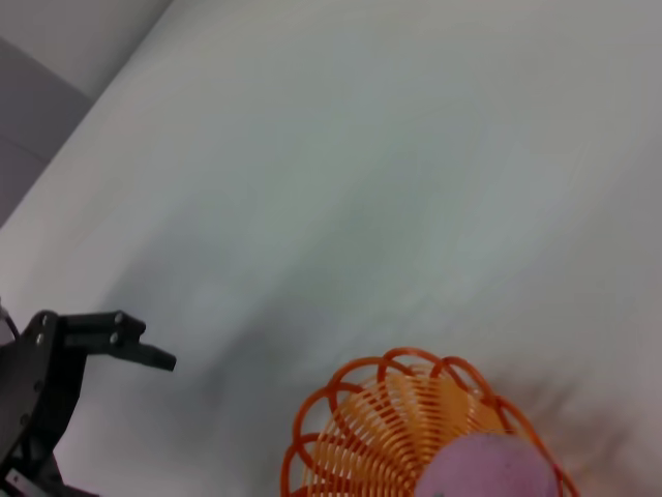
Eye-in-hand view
Q: Depth-wise, the basket located at (378, 429) or the point at (547, 143): which comes first?
A: The basket located at (378, 429).
Q: Work out how far the point at (568, 250) is from the camera's viewpoint. A rough figure will do.
A: It's 30cm away.
Q: More than 50cm between the camera and the point at (451, 398)? Write 1 for yes and 0 for no.
A: 0
Q: depth of the point at (477, 187)
A rough figure will do.
A: Looks like 34cm.
Q: Not the pixel distance, the real one: how far is the point at (477, 187) from the basket located at (378, 429)? A rough figure will do.
A: Estimated: 14cm.
